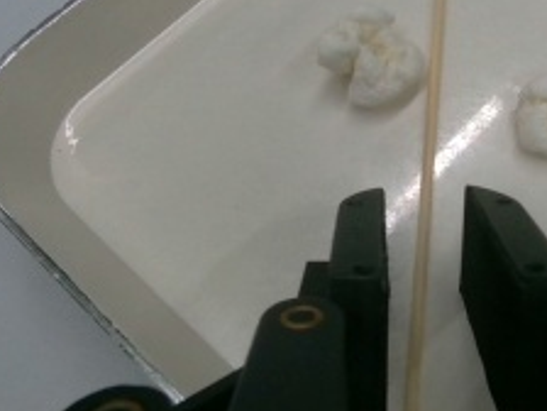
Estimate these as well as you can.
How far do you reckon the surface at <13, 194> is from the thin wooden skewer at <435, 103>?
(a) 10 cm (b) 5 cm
(a)
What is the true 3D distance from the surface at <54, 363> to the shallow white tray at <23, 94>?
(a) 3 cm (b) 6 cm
(b)
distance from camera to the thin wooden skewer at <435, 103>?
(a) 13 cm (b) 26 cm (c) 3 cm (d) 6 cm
(a)
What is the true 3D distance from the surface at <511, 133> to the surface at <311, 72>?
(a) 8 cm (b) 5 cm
(b)
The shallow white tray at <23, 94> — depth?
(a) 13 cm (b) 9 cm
(a)
